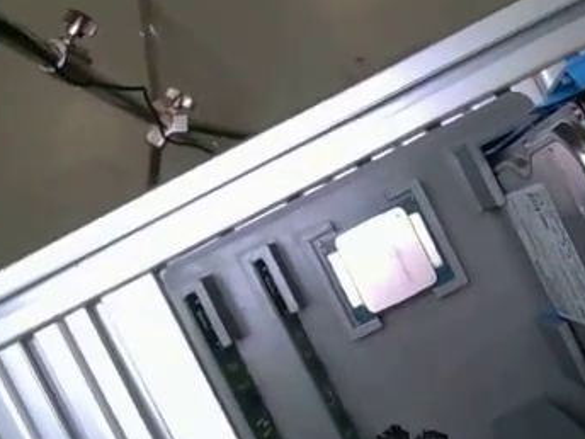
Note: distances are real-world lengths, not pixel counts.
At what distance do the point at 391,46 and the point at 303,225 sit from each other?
91.5 centimetres

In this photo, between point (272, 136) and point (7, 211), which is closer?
point (272, 136)

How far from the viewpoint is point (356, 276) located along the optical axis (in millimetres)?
319

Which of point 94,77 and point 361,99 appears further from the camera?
point 94,77

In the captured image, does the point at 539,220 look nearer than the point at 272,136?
Yes

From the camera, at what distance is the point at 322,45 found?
1.194 m

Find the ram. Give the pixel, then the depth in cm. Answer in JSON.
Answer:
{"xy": [317, 366], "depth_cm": 33.0}

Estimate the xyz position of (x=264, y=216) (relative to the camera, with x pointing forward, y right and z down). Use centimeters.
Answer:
(34.0, -1.3, -0.1)

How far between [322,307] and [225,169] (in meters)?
0.086

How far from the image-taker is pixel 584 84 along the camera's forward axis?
175 mm

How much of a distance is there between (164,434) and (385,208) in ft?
0.538

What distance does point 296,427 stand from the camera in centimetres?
33.1

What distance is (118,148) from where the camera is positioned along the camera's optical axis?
4.046 feet

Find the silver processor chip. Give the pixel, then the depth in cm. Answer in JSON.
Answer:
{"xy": [385, 259], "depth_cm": 31.8}

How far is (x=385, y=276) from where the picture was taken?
31.7cm

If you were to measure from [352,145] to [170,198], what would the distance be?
0.318ft

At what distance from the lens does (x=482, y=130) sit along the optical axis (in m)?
0.329

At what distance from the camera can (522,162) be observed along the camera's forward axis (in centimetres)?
25.0

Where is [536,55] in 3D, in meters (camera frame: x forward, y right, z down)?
(0.335, 0.124, -0.083)
